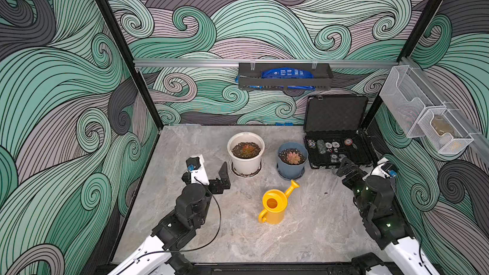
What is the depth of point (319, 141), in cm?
110.4
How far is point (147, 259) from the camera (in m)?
0.48
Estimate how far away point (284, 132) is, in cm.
121.1
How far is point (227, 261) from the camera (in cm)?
79.2
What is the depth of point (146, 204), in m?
0.93
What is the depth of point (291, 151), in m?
1.00
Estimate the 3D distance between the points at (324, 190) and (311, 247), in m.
0.25
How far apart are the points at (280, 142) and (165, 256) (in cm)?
79.9
